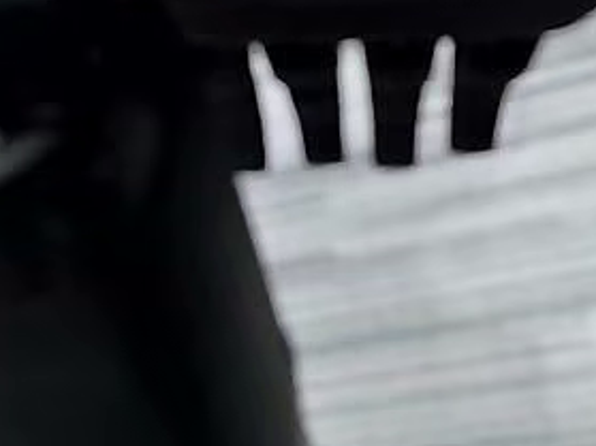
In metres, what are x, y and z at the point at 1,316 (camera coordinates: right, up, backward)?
(-0.028, -0.009, -0.068)

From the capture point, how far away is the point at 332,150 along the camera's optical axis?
0.156 m

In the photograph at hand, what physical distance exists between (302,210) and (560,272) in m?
0.281

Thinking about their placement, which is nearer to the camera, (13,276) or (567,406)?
(13,276)

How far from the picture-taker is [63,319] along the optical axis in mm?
69

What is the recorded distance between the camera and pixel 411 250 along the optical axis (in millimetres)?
654

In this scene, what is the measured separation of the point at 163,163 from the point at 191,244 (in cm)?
1.0

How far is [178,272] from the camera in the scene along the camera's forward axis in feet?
0.242

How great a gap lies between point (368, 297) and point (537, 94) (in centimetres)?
27.4

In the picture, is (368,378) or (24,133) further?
(368,378)

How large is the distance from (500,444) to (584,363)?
104 millimetres

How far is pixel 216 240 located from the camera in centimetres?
7.8

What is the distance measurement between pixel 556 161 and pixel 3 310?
622 millimetres

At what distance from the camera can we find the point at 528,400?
579mm

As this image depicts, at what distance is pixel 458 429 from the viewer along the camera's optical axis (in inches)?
23.52

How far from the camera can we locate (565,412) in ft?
1.857

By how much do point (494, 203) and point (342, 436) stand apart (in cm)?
27.0

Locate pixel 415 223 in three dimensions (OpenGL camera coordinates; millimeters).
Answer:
(122, 0, -659)

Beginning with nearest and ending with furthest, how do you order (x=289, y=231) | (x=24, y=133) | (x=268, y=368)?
(x=24, y=133)
(x=268, y=368)
(x=289, y=231)

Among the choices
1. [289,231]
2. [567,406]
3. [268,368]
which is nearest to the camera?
[268,368]

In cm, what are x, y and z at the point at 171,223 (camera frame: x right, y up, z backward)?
(-1.3, 0.0, -7.2)

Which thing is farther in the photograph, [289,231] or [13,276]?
[289,231]

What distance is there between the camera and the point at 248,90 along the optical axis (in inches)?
5.17
